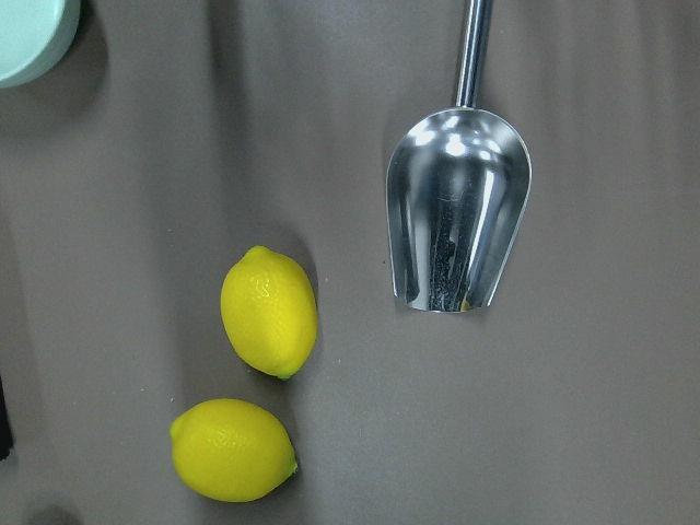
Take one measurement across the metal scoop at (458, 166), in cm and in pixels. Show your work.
Physical size ≈ 19.0 cm
Endpoints: (458, 55), (458, 312)
Apparent size = 312 - 55 = 257 px
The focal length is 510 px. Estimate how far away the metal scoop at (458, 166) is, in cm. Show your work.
Depth = focal length * physical size / apparent size = 510 * 19.0 / 257 = 37.7 cm
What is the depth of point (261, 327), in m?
0.33
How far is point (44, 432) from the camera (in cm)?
39.9
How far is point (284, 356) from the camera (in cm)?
33.6
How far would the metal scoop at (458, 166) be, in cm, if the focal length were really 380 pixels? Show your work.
Depth = focal length * physical size / apparent size = 380 * 19.0 / 257 = 28.1 cm
